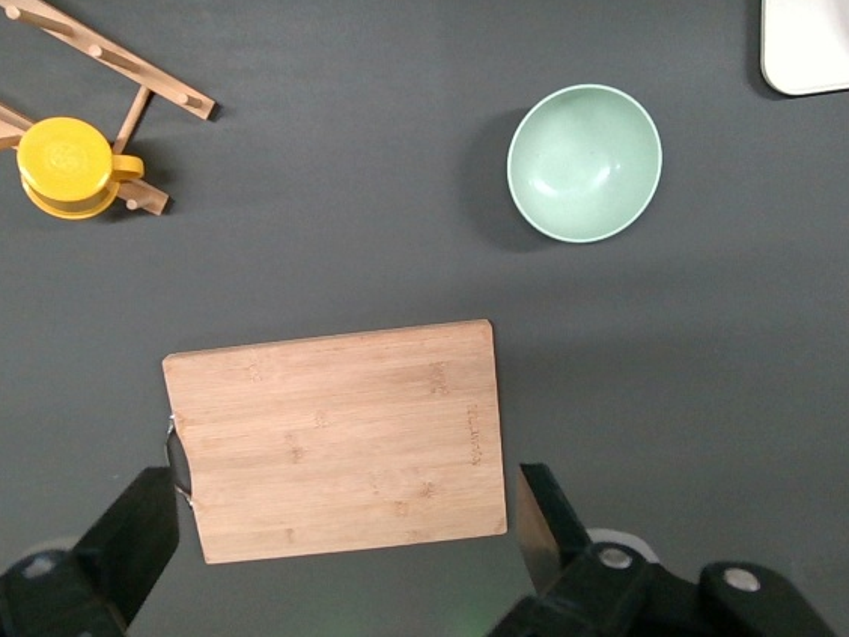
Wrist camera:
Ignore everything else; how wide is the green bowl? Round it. 13 centimetres
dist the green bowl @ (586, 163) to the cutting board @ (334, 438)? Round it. 37 centimetres
